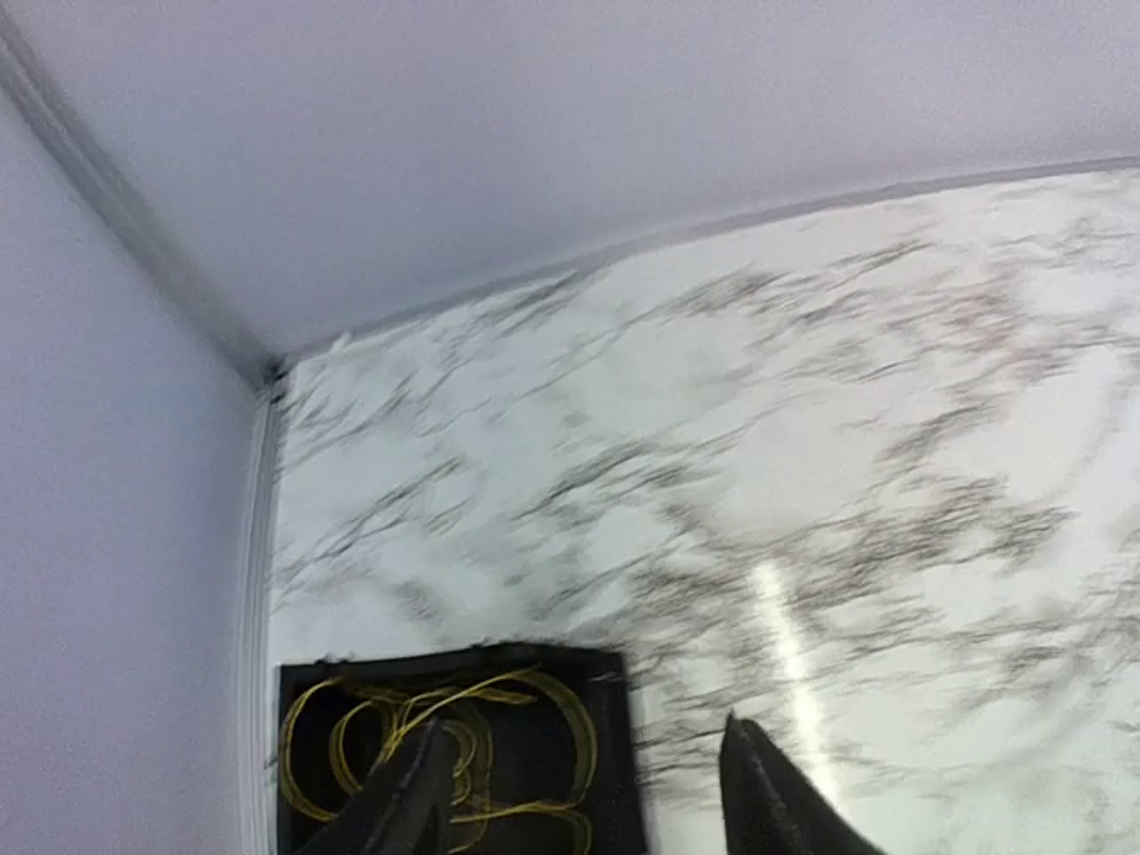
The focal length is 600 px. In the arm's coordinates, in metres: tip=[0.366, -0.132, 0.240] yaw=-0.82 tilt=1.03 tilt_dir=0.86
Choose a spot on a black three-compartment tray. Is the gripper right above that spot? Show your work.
Black three-compartment tray: at (531, 766)
Spot straight below the gripper: (674, 778)
Error right in the picture: about -0.077 m
Error up in the picture: about 0.009 m
Picture right, in the arm's axes = (cos(yaw), sin(yaw)) = (cos(-0.82), sin(-0.82)) = (0.682, -0.731)
Picture up, in the arm's axes = (-sin(yaw), cos(yaw)) = (0.731, 0.682)
Move = error right * picture right + error up * picture up = -0.077 * (0.682, -0.731) + 0.009 * (0.731, 0.682) = (-0.046, 0.062) m
New position = tip + move = (0.366, -0.132) + (-0.046, 0.062) = (0.320, -0.070) m
Distance to move = sqrt((-0.046)^2 + 0.062^2) = 0.077 m
Lined up (within 0.02 m)? 0.077 >= 0.02, so no
